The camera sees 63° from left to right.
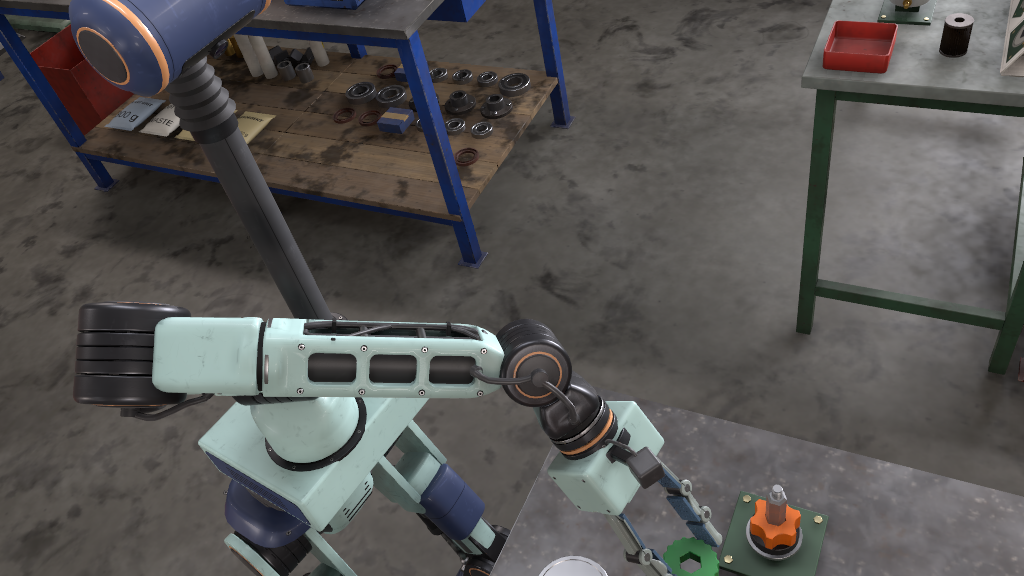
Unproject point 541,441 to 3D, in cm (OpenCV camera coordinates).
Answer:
(8.1, 42.3, 231.5)

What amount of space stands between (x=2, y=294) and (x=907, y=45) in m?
3.196

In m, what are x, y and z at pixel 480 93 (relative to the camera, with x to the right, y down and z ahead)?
(-0.119, -0.736, 3.183)

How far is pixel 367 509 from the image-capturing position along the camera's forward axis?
2.265 metres

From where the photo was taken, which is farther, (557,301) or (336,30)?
(557,301)

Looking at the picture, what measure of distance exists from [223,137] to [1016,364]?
6.858ft

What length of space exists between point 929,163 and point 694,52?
1.113 metres

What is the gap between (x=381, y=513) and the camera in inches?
88.53

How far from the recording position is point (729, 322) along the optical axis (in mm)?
2484

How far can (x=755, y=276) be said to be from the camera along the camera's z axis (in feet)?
8.502

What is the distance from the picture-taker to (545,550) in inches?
43.06

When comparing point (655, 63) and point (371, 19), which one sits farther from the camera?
point (655, 63)

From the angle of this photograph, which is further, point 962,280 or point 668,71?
point 668,71

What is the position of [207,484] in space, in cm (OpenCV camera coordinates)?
(-87.7, 56.6, 242.1)

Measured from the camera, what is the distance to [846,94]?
1825mm

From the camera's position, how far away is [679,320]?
8.283 ft

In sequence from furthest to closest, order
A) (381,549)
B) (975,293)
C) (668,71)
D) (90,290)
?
1. (668,71)
2. (90,290)
3. (975,293)
4. (381,549)

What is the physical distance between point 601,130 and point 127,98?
2.165 metres

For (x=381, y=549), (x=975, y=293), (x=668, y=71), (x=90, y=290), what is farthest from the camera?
(x=668, y=71)

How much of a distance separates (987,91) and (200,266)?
2.578 m

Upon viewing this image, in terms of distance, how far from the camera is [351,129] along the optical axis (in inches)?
124.91

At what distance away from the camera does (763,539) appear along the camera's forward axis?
1004 millimetres

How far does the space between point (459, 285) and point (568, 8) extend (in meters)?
1.818
